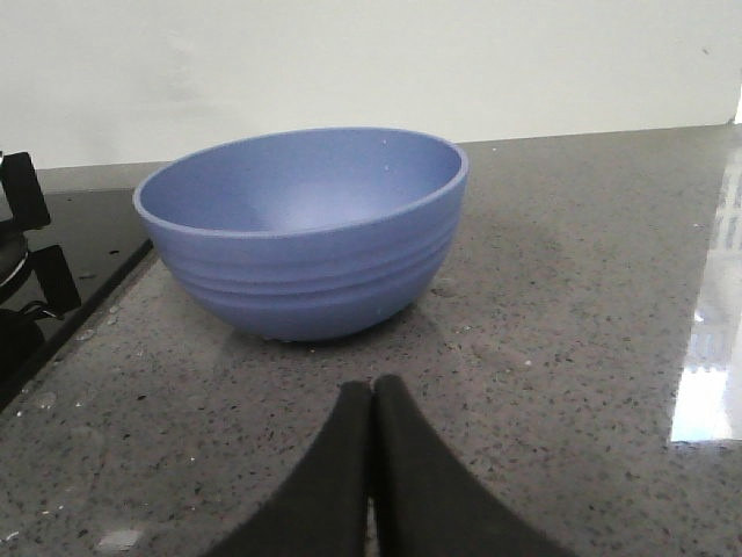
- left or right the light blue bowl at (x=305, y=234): left
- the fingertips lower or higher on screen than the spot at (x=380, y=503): higher
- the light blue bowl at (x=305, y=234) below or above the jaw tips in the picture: above
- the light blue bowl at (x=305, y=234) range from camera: 20 cm
